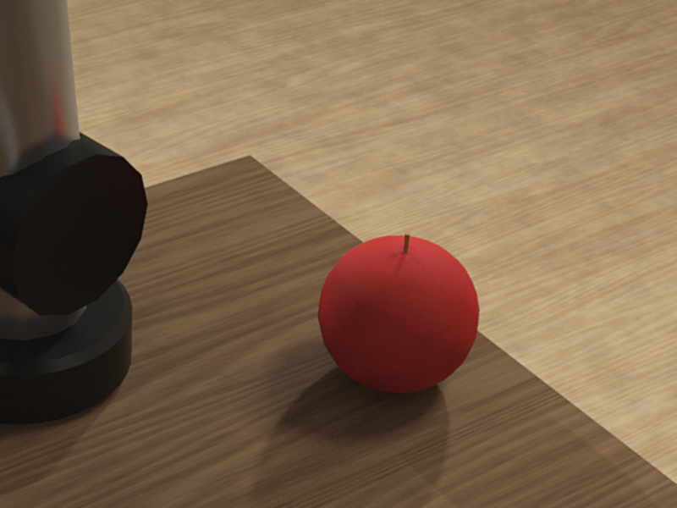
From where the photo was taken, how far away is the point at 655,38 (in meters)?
3.111

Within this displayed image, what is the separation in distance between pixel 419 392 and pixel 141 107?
1.939 meters

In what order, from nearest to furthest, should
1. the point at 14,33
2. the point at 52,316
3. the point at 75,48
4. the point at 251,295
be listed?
1. the point at 14,33
2. the point at 52,316
3. the point at 251,295
4. the point at 75,48

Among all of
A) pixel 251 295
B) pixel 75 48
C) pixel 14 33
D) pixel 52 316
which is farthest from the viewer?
pixel 75 48

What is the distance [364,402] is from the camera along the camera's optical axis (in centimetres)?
89.2

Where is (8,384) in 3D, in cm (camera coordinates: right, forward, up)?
(-14.9, 84.2, -5.9)

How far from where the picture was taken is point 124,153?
267.4 centimetres

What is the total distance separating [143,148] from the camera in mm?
2690

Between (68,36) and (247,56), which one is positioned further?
(247,56)

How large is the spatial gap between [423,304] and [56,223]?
0.172 meters

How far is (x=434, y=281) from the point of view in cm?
86.4

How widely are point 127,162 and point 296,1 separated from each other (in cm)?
233.5

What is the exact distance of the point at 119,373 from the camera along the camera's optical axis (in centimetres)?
87.9

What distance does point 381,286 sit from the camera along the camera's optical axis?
0.859 m

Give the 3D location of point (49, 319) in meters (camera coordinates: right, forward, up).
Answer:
(-0.132, 0.854, -0.030)

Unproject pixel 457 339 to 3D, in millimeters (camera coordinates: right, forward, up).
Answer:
(55, 868, -40)

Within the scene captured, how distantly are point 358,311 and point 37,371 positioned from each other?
0.486ft

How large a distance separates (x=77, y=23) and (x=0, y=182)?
7.360 ft

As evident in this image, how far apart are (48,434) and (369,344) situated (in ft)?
0.500

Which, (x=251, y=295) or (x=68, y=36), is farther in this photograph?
(x=251, y=295)

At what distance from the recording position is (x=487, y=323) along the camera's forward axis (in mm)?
2387

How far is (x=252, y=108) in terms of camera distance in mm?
2811
